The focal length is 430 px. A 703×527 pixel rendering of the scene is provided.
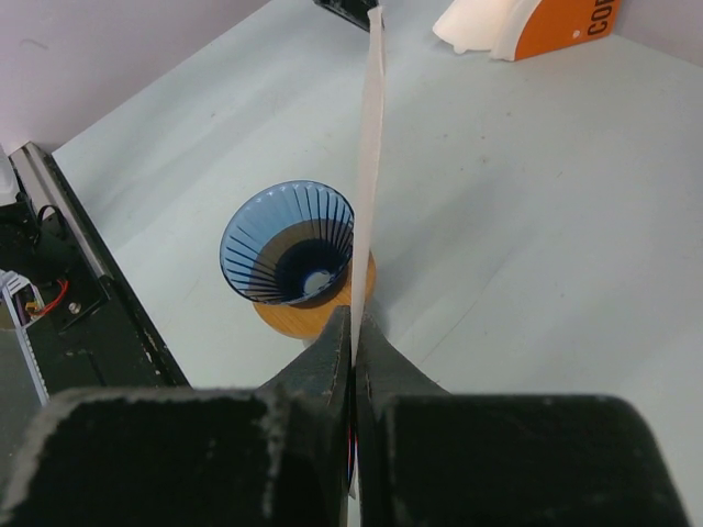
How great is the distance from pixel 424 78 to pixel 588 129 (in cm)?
23.2

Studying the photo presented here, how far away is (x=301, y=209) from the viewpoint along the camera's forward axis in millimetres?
324

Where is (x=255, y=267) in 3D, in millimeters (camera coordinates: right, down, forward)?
(-74, 1, 317)

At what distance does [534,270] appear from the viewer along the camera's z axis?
447 mm

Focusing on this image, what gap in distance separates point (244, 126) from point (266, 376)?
0.385 meters

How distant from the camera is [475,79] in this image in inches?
23.32

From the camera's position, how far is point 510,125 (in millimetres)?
542

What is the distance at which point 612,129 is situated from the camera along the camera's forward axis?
50.8 cm

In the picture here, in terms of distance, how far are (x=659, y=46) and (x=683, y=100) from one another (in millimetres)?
96

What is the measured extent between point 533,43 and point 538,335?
0.406 m

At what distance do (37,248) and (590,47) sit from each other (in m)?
0.757

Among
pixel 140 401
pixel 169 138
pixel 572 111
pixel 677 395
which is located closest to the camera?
pixel 140 401

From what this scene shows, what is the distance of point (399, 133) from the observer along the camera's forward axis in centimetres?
57.4

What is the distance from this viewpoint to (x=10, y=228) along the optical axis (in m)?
0.473

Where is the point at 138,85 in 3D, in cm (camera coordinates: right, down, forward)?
(-40.9, -34.0, 80.0)

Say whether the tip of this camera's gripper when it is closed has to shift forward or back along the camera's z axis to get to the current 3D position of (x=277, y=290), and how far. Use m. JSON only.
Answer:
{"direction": "forward", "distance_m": 0.176}

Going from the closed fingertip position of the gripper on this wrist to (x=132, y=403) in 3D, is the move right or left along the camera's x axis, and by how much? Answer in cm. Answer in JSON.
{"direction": "left", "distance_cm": 1.7}

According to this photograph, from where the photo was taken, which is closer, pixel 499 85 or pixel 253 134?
pixel 499 85

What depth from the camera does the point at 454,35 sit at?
60.7cm

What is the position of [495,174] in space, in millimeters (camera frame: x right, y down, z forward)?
(167, -110, 512)

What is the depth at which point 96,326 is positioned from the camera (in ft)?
1.717

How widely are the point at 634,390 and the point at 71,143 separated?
0.866 metres

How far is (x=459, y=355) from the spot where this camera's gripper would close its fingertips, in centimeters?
30.0

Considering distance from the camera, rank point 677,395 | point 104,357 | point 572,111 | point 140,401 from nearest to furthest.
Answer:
point 140,401, point 677,395, point 104,357, point 572,111

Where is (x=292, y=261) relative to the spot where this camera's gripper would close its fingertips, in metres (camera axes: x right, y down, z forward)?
(-0.050, -0.020, 0.197)

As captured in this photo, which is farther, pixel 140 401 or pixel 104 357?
pixel 104 357
